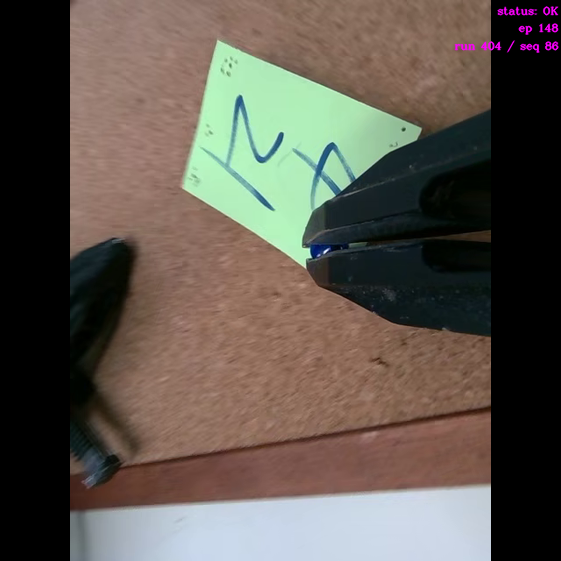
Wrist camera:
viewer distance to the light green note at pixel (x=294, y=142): 0.11 m
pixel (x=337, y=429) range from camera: 0.11 m
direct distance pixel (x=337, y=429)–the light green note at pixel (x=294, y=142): 0.09 m
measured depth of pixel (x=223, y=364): 0.13 m
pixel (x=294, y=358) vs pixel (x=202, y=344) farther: pixel (x=202, y=344)
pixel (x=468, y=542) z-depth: 0.10 m
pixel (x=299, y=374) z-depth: 0.12 m
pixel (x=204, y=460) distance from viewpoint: 0.13 m
